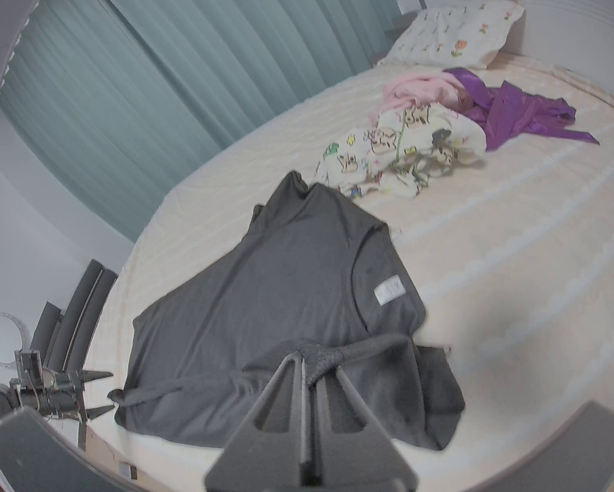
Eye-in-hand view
point 327,83 depth estimate: 48.0 inches
depth of point 429,396: 4.8 inches
point 482,181 vs point 339,153 closest: point 482,181
